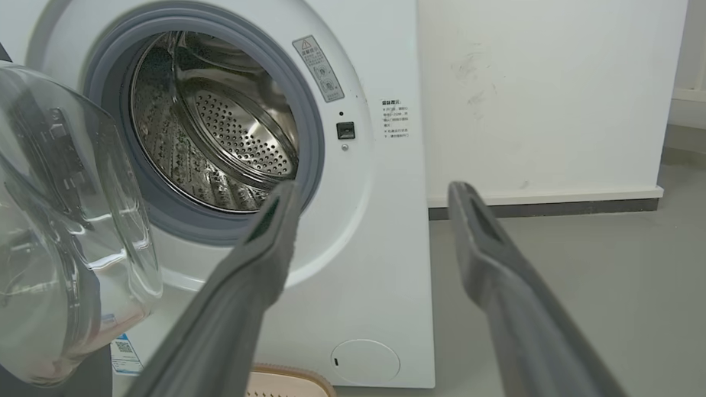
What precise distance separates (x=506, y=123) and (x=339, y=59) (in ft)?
2.378

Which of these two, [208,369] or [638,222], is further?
[638,222]

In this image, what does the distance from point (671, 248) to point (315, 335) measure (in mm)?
907

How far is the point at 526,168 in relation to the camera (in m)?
1.061

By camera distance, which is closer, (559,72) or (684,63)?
(559,72)

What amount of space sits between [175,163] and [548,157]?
958 millimetres

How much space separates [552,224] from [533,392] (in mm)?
1159

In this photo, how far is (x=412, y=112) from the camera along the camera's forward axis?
1.431 feet

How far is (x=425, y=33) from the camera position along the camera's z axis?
939 mm

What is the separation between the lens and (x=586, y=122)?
98.5 cm

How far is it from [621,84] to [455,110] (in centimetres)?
43.0

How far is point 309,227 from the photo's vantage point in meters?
0.551

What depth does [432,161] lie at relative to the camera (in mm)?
1090

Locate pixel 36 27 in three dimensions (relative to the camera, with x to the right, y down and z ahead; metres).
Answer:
(-0.401, -0.215, 0.463)

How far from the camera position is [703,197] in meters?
1.089

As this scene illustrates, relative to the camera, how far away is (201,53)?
2.757 ft

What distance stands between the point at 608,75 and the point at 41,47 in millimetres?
1160

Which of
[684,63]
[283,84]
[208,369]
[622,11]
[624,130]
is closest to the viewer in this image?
[208,369]

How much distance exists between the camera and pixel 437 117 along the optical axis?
1.031 m

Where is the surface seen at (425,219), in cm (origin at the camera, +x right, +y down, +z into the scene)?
(9.4, 2.7, 50.1)

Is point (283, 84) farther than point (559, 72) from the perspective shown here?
No

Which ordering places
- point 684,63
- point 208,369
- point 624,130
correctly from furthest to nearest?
1. point 684,63
2. point 624,130
3. point 208,369

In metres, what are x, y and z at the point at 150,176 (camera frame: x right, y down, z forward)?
(-0.326, -0.036, 0.616)
